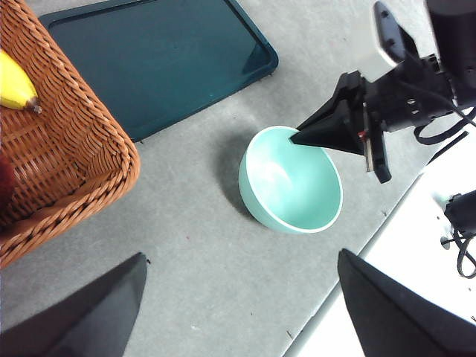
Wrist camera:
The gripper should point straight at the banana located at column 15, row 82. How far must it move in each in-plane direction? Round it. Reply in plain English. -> The in-plane displacement between the gripper axis and the banana located at column 15, row 82 amounts to 18 cm to the left and 5 cm up.
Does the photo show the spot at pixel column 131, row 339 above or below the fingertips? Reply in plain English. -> In the photo, the spot at pixel column 131, row 339 is below the fingertips.
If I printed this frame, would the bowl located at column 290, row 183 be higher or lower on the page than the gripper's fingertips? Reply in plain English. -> In the frame, the bowl located at column 290, row 183 appears higher than the gripper's fingertips.
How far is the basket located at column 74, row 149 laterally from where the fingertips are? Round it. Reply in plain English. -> The left/right gap between the gripper fingers and the basket located at column 74, row 149 measures 15 cm to the left.
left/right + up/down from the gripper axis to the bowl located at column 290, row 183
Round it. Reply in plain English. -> To line the gripper up with the bowl located at column 290, row 183 in its own frame, it should move 6 cm to the right and 8 cm down.
